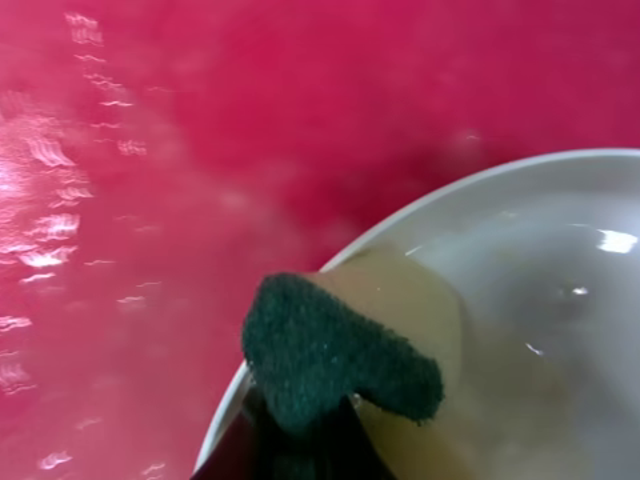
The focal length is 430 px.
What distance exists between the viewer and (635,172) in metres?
0.105

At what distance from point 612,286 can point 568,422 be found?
0.119 feet

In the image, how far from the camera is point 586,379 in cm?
11.2

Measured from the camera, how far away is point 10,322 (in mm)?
96

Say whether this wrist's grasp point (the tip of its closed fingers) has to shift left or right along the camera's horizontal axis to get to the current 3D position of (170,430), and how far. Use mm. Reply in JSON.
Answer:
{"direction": "left", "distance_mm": 30}

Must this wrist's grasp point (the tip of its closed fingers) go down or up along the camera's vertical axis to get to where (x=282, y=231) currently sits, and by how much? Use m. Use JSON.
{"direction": "up", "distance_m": 0.036}

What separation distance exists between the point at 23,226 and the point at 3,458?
55 mm

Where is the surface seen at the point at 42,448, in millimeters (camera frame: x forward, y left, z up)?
(98, 66, -49)

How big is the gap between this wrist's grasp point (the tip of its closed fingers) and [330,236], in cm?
3.8

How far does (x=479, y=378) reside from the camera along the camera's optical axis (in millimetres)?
108

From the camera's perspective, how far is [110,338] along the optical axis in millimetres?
100

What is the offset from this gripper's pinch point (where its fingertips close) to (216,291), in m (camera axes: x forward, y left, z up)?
(0.009, 0.019, 0.022)

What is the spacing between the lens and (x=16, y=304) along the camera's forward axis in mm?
96

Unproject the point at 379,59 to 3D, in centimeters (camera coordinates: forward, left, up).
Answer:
(10.8, -1.5, 4.5)

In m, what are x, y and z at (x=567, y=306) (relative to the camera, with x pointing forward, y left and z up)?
(0.109, -0.061, -0.016)

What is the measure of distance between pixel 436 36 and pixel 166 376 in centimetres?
10.8

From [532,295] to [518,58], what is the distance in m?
0.061

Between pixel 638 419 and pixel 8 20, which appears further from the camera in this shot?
pixel 638 419

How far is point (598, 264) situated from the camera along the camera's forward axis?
0.359ft

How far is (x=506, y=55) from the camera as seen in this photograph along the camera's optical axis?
0.372ft

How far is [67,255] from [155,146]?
1.29 inches

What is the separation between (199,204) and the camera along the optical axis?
10.2cm

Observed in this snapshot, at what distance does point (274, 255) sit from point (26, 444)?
0.074 m

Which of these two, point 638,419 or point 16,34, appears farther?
point 638,419
